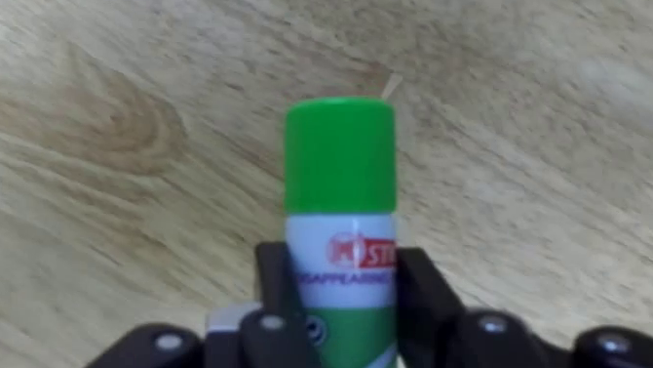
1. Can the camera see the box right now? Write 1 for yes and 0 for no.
0
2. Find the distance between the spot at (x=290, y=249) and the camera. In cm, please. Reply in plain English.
I'd say 16.3 centimeters.
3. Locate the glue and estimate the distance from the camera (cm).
(x=340, y=260), 15.7 centimeters
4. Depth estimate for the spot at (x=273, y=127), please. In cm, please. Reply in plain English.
26.1 centimeters or so.
